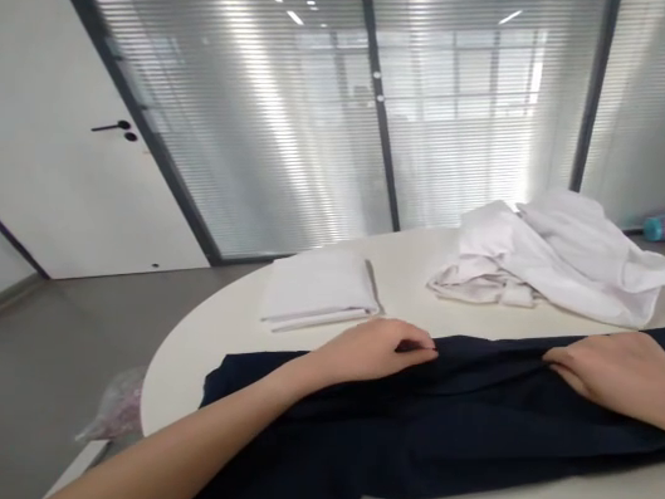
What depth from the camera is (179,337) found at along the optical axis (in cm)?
57.4

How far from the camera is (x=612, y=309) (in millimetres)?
429

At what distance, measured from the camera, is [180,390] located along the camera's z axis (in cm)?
46.9

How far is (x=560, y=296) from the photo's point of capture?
1.546 feet

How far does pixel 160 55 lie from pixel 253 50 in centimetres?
189.9

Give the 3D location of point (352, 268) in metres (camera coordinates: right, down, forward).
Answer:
(0.037, 0.043, 0.669)

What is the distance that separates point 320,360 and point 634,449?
0.874 feet

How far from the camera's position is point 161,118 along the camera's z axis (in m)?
2.29

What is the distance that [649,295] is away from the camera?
41.3cm

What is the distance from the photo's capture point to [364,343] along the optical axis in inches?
13.36

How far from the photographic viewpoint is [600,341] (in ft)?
0.87

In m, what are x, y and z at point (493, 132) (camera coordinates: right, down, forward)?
(2.711, -2.596, 6.682)

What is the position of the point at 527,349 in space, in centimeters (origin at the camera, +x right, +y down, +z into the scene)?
(22.0, 15.0, 40.2)

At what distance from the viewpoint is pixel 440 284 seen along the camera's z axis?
574 millimetres
